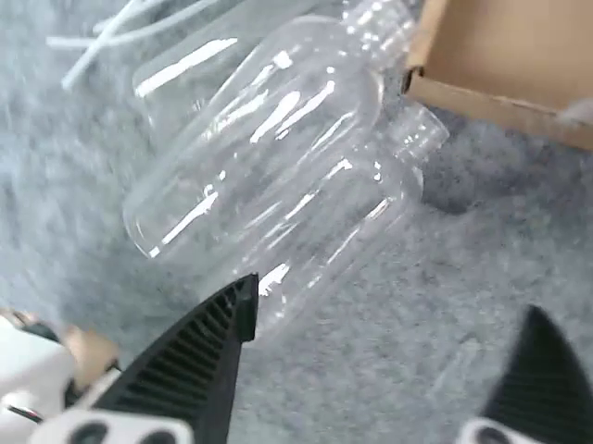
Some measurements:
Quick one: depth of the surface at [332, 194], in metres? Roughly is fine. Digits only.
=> 0.18
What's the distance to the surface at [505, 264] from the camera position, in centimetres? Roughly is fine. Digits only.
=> 17
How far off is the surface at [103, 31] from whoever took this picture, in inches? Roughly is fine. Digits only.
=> 8
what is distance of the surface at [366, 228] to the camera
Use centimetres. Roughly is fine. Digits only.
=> 18
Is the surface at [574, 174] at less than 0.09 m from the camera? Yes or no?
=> no
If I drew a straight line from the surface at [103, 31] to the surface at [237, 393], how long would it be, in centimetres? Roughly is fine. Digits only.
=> 18
